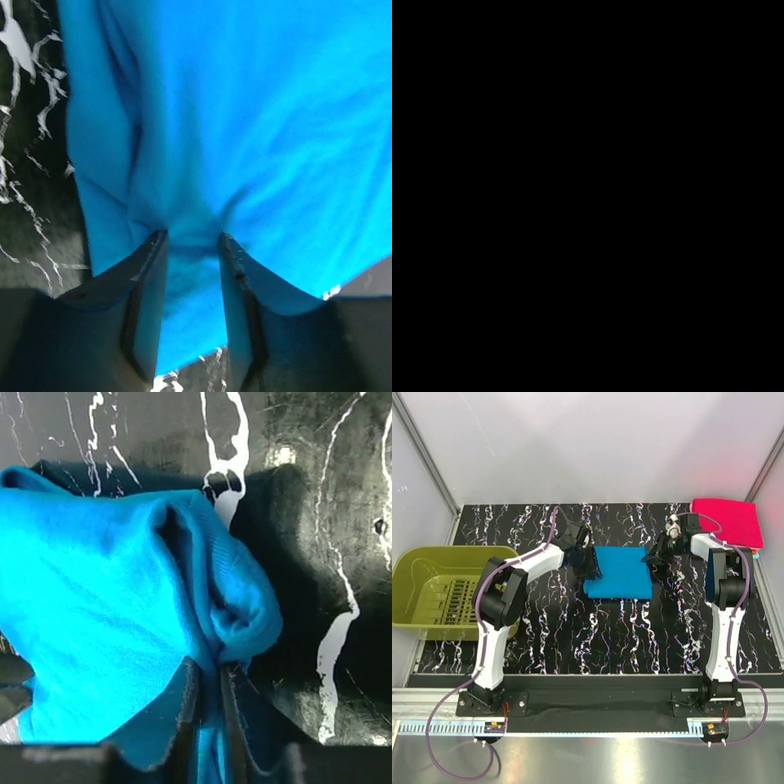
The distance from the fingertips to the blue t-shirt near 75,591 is 2.7 inches.
